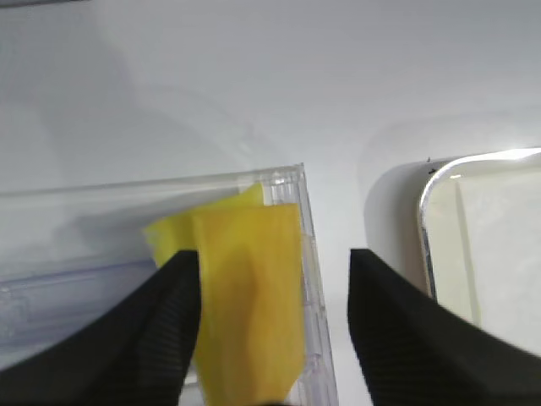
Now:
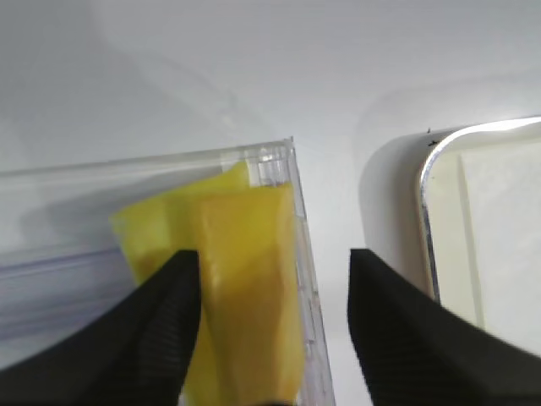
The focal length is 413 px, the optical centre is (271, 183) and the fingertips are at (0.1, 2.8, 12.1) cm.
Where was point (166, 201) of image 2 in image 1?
[190, 217]
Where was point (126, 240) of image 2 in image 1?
[157, 253]
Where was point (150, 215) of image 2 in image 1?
[176, 229]
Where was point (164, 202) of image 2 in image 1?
[188, 218]
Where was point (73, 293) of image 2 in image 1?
[100, 302]
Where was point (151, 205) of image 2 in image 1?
[177, 219]
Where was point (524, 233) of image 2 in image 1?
[520, 257]
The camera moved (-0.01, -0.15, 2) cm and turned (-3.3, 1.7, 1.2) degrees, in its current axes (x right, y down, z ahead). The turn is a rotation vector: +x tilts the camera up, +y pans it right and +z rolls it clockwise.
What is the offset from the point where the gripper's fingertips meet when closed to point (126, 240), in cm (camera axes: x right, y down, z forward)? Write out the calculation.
In image 1: (157, 253)
Lens distortion: small
Without the rotation = (157, 253) rotated by (3.3, -1.7, -1.2) degrees = (146, 232)
Shift in x = 146 - 126 = 20 px
Pixels from centre = 146 - 271 = -125 px
Depth = (focal length * move right - pixels from centre * move ahead) / shift = (413 * (-0.01) - (-125) * 2) / 20 = (-4.13 - (-250)) / 20 = 245.87 / 20 = 12.3 cm
Right of the camera = (x - centre x) * depth / focal length = (126 - 271) * 12.3 / 413 = -4.3 cm
Down from the camera = (y - centre y) * depth / focal length = (240 - 183) * 12.3 / 413 = 1.7 cm
From the fingertips = (right, down, depth) - fingertips = (-4.3, 1.7, 12.3) - (0.1, 2.8, 12.1) = (-4.4, -1.1, 0.2) cm
Between the fingers? maybe
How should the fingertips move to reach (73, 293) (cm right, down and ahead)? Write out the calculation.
In image 1: (100, 302)
Lens distortion: small
Without the rotation = (100, 302) rotated by (3.3, -1.7, -1.2) degrees = (90, 282)
Shift in x = 90 - 73 = 17 px
Pixels from centre = 90 - 271 = -181 px
Depth = (focal length * move right - pixels from centre * move ahead) / shift = (413 * (-0.01) - (-181) * 2) / 17 = (-4.13 - (-362)) / 17 = 357.87 / 17 = 21.1 cm
Right of the camera = (x - centre x) * depth / focal length = (73 - 271) * 21.1 / 413 = -10.1 cm
Down from the camera = (y - centre y) * depth / focal length = (293 - 183) * 21.1 / 413 = 5.6 cm
From the fingertips = (right, down, depth) - fingertips = (-10.1, 5.6, 21.1) - (0.1, 2.8, 12.1) = (-10.2, 2.8, 9.0) cm
Between the fingers? no
